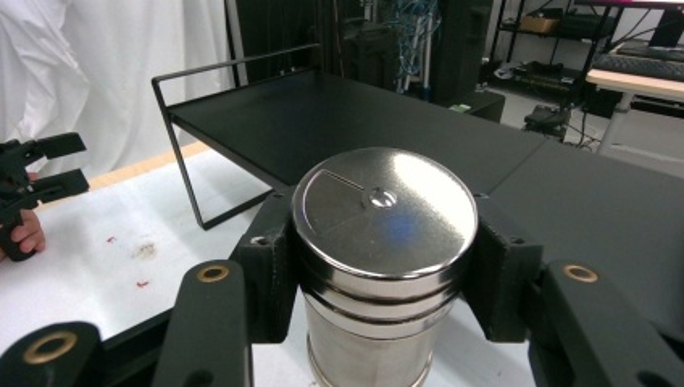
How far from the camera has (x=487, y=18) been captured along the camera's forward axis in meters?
2.178

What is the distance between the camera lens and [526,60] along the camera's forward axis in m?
2.880

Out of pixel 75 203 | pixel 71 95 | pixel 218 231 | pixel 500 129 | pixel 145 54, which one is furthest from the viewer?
pixel 145 54

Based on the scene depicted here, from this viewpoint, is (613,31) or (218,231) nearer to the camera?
(218,231)

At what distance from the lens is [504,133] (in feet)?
1.012

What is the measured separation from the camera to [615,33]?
2356mm

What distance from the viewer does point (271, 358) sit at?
11.44 inches

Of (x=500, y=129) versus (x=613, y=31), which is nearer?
(x=500, y=129)

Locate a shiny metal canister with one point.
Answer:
[379,266]

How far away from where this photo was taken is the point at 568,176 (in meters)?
0.249

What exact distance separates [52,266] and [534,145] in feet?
1.627

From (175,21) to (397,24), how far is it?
4.073 feet

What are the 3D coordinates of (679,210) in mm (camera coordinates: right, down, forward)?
(212, 11, 217)

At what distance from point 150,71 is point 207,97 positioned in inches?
57.13

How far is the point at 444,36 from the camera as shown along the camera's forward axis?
221.1cm

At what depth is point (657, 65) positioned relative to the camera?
1066mm

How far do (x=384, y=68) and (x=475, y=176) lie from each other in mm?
1978

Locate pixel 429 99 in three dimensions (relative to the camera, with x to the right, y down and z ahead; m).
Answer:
(0.631, -0.670, 2.479)
